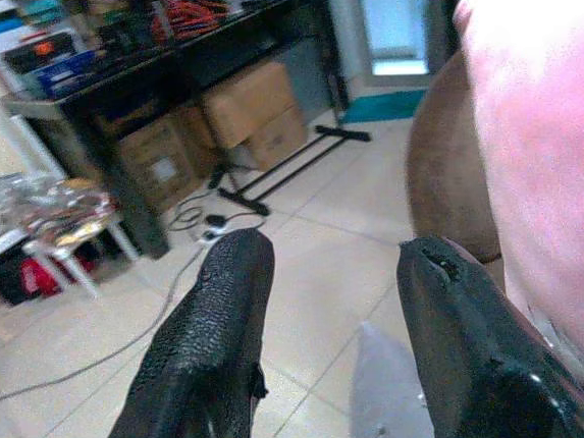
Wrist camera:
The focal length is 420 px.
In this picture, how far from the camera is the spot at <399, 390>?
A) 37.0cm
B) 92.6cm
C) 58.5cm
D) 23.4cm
C)
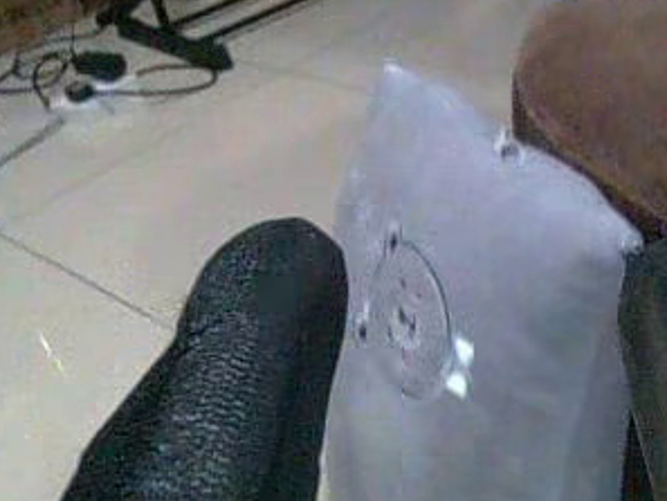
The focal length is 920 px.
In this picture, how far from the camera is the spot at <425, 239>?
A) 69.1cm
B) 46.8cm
B)
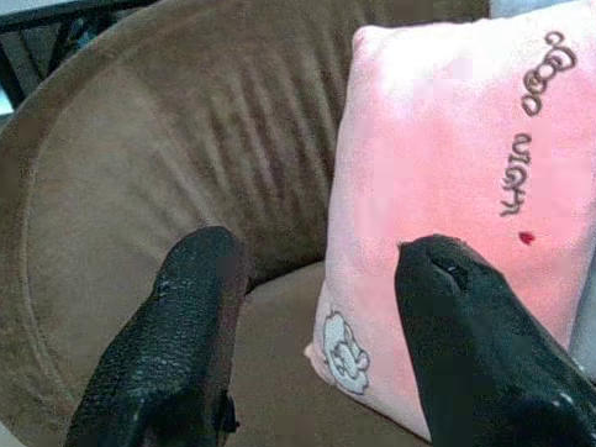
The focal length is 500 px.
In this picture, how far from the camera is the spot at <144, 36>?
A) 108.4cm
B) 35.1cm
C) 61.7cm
C)
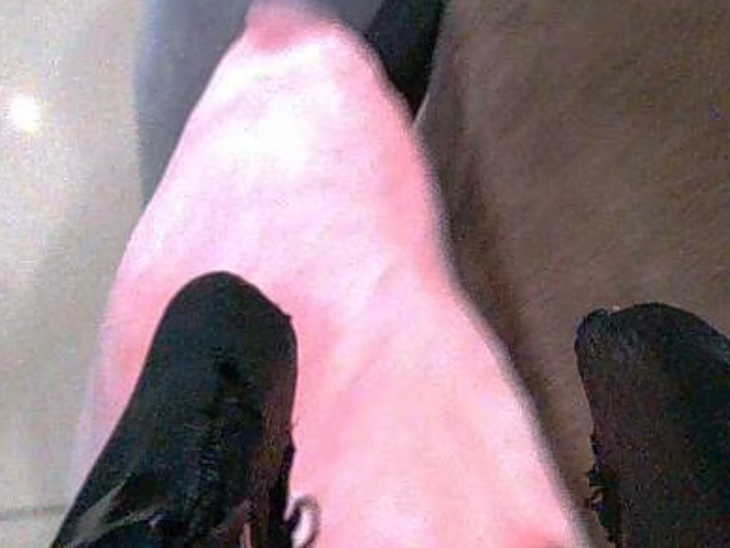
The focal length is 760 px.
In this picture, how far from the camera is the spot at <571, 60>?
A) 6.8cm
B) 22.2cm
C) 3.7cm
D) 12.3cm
B)
